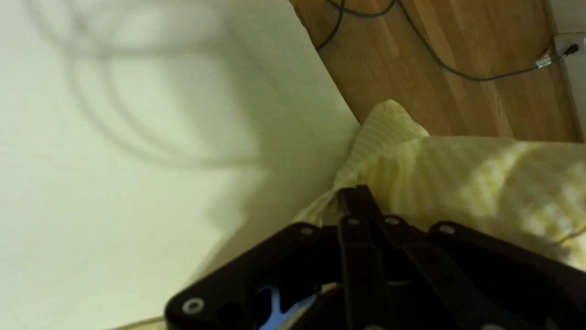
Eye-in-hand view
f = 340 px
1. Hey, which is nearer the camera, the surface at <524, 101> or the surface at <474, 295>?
The surface at <474, 295>.
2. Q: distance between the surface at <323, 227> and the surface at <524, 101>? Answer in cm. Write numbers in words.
One hundred sixty-five centimetres.
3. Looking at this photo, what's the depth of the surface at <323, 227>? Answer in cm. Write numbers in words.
Thirteen centimetres.
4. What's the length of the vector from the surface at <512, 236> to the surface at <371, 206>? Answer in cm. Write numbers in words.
Six centimetres.
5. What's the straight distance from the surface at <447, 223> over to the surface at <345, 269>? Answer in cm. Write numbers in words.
Five centimetres.
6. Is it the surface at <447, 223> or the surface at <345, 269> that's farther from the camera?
The surface at <447, 223>.
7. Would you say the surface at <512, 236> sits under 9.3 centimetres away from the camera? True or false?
False.
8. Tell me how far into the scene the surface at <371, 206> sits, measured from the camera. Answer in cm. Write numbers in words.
Fourteen centimetres.
